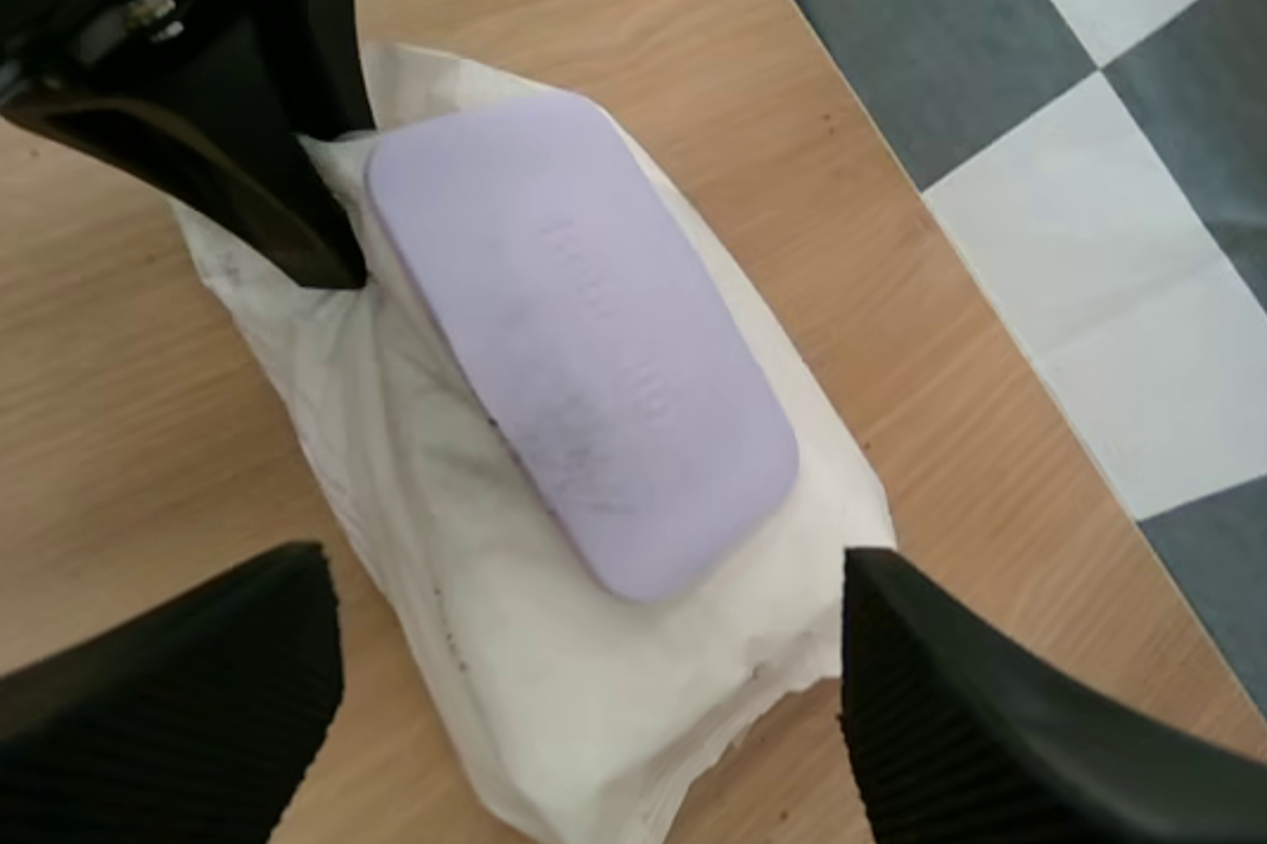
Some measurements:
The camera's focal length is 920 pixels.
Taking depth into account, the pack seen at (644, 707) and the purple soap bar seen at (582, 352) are 7.7 centimetres apart.
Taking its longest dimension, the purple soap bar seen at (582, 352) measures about 11.7 centimetres.
